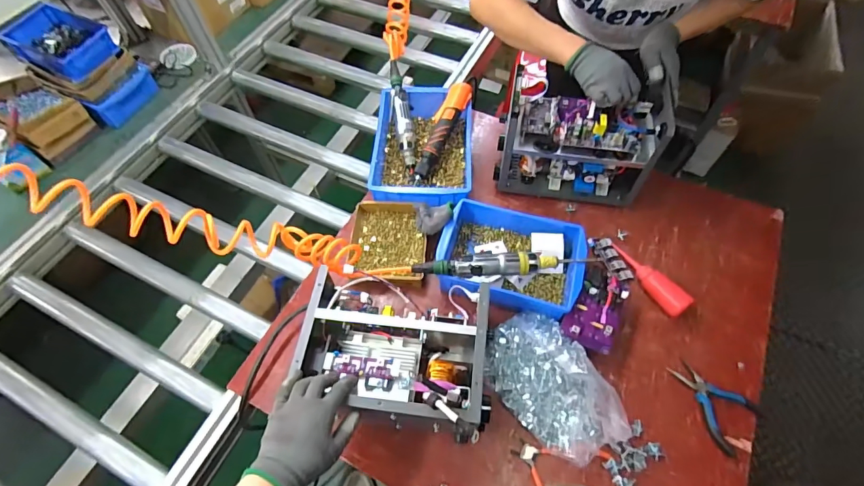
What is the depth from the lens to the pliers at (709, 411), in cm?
70.1
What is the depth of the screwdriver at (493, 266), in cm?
75.3
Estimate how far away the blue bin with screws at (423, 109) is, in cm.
95.7
